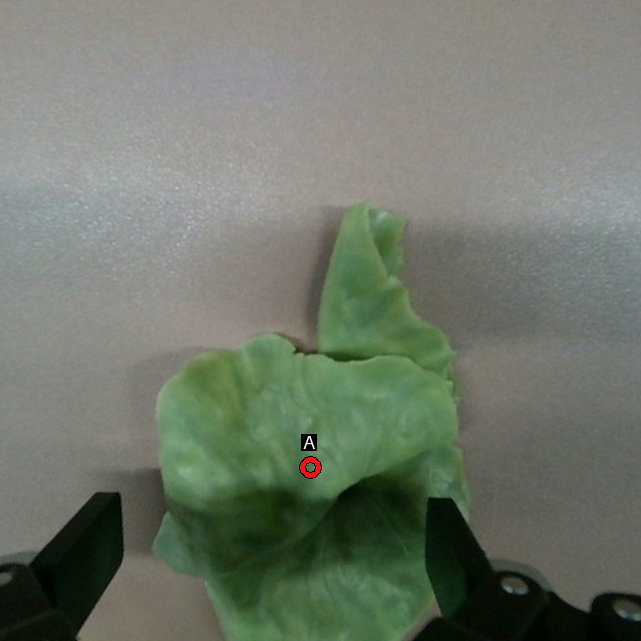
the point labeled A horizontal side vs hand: Right
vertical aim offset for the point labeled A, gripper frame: Up: 2.6 cm
